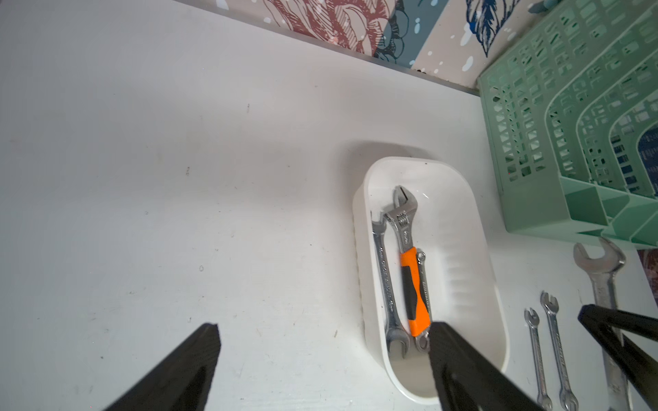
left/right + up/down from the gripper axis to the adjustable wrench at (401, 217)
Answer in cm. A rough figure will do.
11 centimeters to the right, then 9 centimeters down
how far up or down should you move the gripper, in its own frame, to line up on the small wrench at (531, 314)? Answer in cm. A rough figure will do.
23 centimeters down
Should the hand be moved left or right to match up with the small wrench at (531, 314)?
Right
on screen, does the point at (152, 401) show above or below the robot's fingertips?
Below
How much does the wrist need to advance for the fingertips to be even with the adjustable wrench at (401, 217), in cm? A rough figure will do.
23 centimeters
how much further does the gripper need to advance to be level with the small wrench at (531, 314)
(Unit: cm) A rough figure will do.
19 centimeters
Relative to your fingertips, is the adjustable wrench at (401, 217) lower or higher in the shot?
Higher
